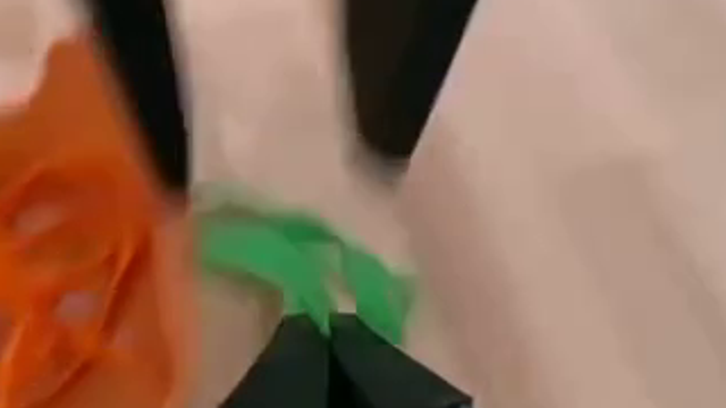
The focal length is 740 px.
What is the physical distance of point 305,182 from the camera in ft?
0.695

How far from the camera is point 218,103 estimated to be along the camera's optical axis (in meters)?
0.224

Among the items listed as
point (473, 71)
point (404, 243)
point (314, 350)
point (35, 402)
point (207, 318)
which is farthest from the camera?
point (473, 71)

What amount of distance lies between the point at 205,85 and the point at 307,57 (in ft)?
0.114

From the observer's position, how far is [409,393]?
0.079 m

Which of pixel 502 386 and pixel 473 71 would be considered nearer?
pixel 502 386

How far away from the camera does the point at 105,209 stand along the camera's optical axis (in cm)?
17.2

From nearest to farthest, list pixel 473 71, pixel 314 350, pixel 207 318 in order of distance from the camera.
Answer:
pixel 314 350 < pixel 207 318 < pixel 473 71

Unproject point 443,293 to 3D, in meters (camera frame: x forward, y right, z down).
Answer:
(0.198, 0.020, 0.024)

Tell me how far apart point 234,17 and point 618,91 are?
0.415ft

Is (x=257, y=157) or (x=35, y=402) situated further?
(x=257, y=157)

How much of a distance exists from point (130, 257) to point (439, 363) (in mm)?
81

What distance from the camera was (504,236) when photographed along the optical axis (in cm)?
21.1

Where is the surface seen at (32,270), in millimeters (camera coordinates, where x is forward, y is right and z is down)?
(158, -75, 15)

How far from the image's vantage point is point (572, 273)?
208mm

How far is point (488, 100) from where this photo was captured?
0.786 ft

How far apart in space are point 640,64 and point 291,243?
137 millimetres

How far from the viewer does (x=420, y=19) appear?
0.106 meters

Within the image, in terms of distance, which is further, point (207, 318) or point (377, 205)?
point (377, 205)

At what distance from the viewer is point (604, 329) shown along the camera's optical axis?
200 millimetres

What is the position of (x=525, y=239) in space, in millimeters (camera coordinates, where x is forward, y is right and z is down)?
(212, 44, 10)

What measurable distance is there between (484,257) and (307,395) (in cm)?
13.5

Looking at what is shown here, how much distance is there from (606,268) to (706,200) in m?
0.042
